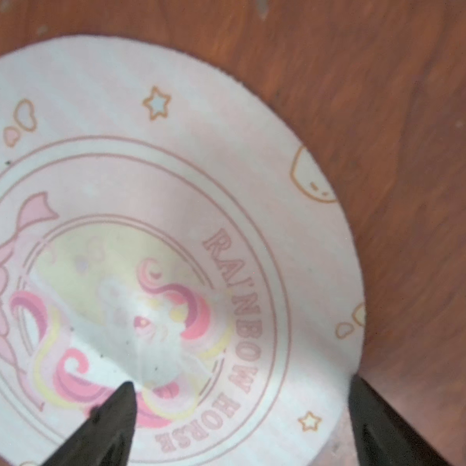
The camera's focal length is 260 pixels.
Aligning the claw with the pink coaster @ (124, 235) in the end effector's frame takes two inches left and two inches up.
